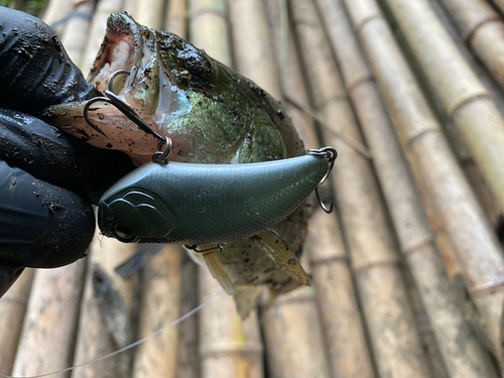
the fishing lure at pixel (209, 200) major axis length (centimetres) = 6.3
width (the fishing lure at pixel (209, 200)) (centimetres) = 2.1
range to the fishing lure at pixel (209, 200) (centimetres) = 13.8
